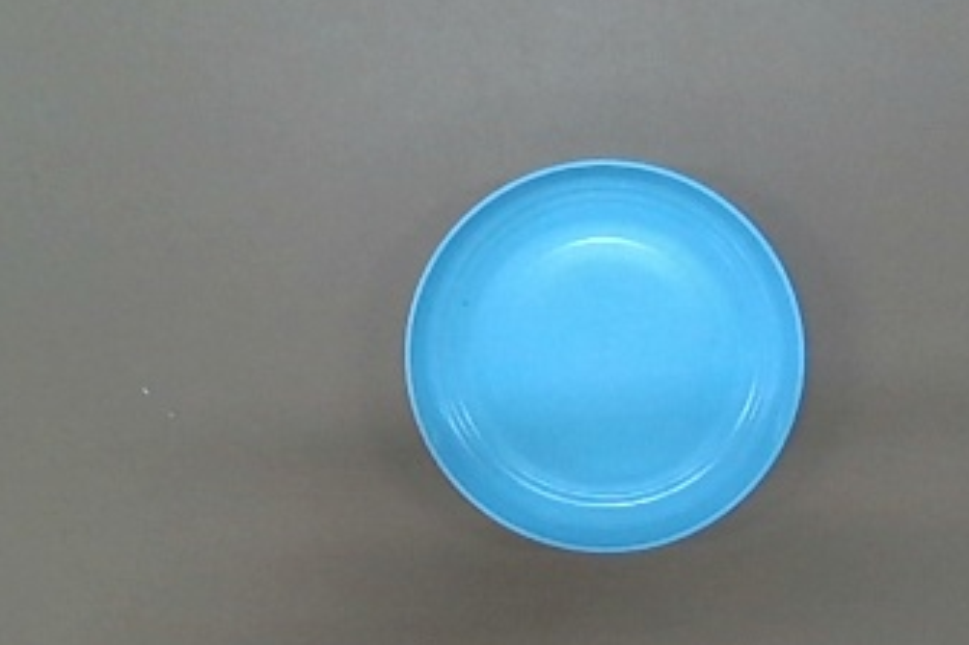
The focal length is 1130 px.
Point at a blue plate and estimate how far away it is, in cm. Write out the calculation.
Pixel: (605, 322)
Edge pixels: (409, 357), (802, 357)
Span in the image = 802 - 409 = 393 px
Real span ~ 19.4 cm
Distance = focal length * real span / span in the image = 1130 * 19.4 / 393 = 55.8 cm
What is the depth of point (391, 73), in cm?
56.2
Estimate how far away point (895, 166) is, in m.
0.560
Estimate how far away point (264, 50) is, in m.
0.563
